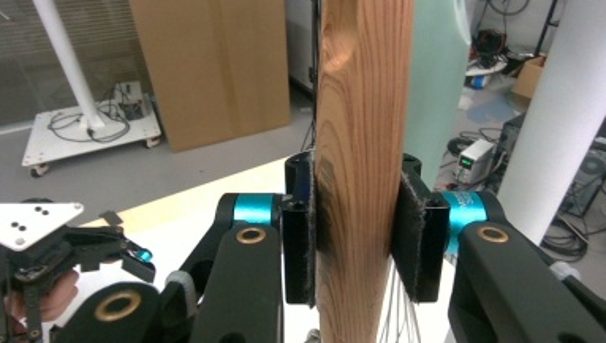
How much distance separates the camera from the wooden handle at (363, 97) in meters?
Approx. 0.08 meters.
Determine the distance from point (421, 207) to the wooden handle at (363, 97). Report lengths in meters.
Approx. 0.03 meters.
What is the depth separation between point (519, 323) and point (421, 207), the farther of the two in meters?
Approx. 0.03 meters.
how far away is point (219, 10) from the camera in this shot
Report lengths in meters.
Approx. 1.69 meters.
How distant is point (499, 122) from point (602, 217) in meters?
Approx. 0.91 meters.
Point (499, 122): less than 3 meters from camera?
Yes.
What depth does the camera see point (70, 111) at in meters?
Approx. 2.25 meters.
